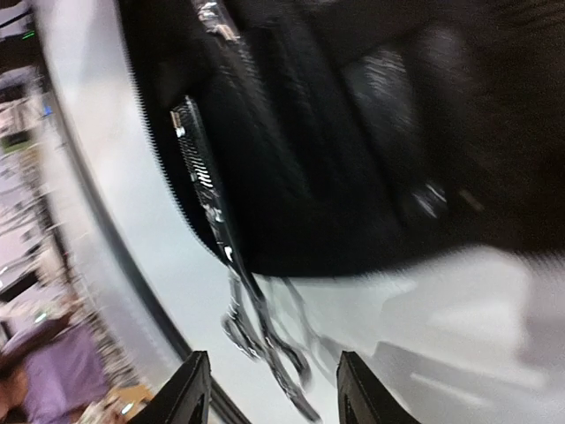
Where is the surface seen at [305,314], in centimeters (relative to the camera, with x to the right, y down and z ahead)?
(1.4, 4.5, 12.9)

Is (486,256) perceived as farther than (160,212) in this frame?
No

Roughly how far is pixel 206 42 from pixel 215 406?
334 millimetres

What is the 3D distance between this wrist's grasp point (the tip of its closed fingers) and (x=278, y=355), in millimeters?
59

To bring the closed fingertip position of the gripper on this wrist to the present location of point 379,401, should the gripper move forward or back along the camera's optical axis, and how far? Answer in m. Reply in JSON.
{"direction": "back", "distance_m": 0.031}

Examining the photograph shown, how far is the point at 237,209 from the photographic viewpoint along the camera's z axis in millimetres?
117

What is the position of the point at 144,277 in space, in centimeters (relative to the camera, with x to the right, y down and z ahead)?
(-12.1, 6.1, 26.0)

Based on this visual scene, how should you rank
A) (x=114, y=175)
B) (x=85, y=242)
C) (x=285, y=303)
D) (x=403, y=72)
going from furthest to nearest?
(x=85, y=242) → (x=114, y=175) → (x=285, y=303) → (x=403, y=72)

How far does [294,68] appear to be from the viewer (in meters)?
0.082

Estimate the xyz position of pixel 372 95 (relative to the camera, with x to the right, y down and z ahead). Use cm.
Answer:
(2.5, -3.0, 7.1)

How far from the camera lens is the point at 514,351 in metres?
0.070

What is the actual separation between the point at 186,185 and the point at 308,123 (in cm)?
6.4

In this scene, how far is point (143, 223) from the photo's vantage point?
0.216 m

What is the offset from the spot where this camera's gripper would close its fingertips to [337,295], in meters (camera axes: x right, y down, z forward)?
(0.024, -0.020, 0.019)

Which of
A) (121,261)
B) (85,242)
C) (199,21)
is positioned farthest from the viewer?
(85,242)

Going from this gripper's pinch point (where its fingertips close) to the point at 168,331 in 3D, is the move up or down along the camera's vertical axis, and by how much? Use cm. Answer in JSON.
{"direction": "down", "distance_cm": 6.8}

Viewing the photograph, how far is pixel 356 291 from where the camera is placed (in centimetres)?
10.6

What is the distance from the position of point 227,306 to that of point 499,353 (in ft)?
0.475

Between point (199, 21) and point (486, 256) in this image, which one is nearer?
point (486, 256)

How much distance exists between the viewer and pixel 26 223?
118.42 inches

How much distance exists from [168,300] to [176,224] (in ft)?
0.313

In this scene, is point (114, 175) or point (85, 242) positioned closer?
point (114, 175)

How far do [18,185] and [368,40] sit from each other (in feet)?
14.763

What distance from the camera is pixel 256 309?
5.35 inches

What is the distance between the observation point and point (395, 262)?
8.4 centimetres

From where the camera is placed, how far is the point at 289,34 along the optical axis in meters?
0.078

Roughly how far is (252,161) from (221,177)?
1.7cm
